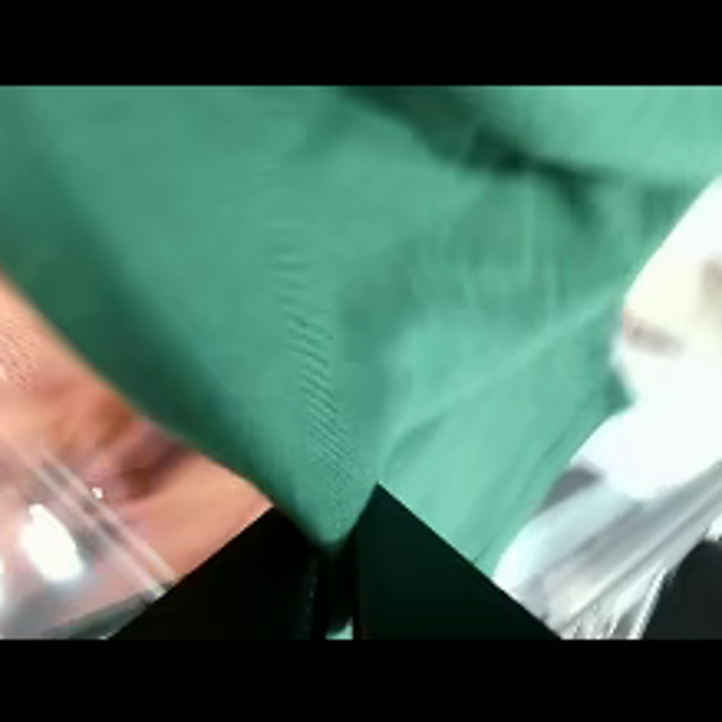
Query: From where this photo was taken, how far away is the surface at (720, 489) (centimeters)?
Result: Approximately 64.3 centimeters.
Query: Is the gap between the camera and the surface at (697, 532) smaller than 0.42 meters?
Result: No
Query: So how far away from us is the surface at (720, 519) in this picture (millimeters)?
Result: It's roughly 610 millimeters from the lens.
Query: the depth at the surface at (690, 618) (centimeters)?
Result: It's 54.8 centimeters away.
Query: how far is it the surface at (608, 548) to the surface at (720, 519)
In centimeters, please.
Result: The distance is about 17.3 centimeters.
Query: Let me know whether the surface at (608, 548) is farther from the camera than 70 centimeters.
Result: No
